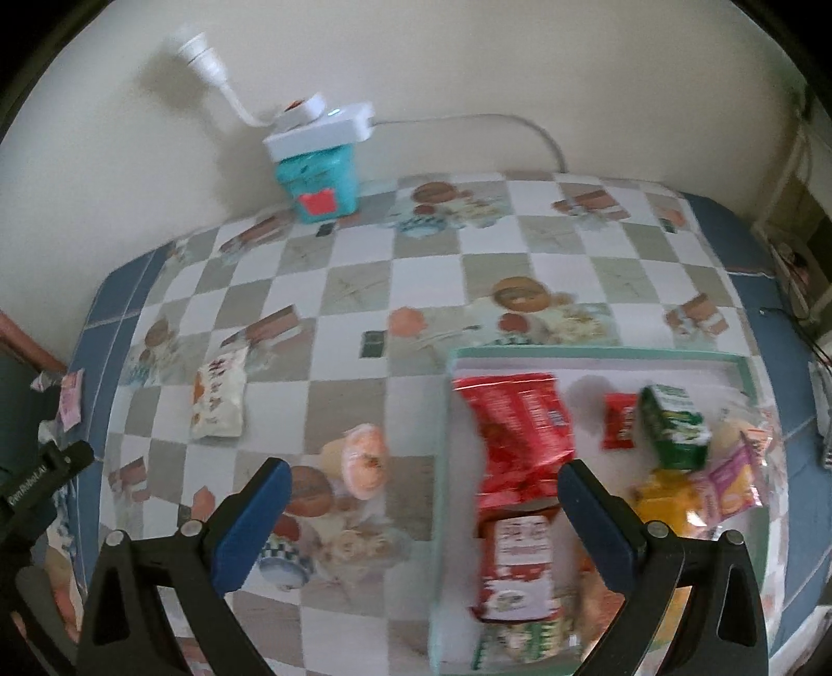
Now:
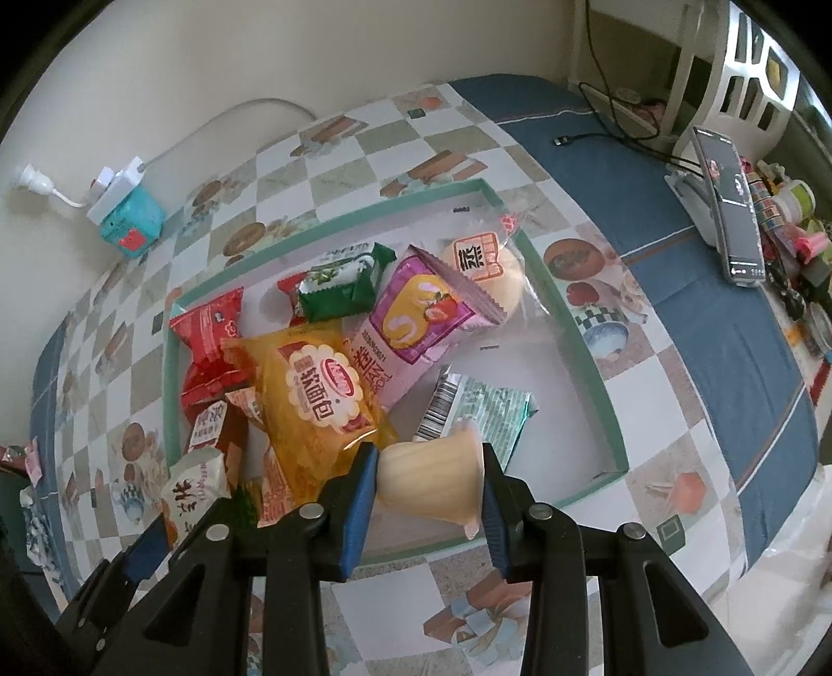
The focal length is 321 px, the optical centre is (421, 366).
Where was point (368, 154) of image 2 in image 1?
[641, 259]
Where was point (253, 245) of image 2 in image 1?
[538, 312]
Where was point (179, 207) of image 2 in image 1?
[386, 189]
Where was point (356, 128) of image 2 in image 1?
[619, 214]
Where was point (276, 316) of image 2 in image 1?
[584, 423]
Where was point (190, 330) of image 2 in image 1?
[510, 415]
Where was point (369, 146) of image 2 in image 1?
[638, 248]
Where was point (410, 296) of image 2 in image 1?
[742, 480]
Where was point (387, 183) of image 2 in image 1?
[668, 310]
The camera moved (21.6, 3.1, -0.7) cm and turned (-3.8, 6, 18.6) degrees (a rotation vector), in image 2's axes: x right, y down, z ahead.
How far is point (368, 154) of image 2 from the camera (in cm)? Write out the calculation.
Match in image 1: (641, 259)
Lens distortion: too large to triangulate
Depth by eye ≈ 29.1 cm
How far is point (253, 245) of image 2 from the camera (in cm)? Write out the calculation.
Match in image 1: (538, 312)
Lens distortion: too large to triangulate
Depth by eye ≈ 26.8 cm
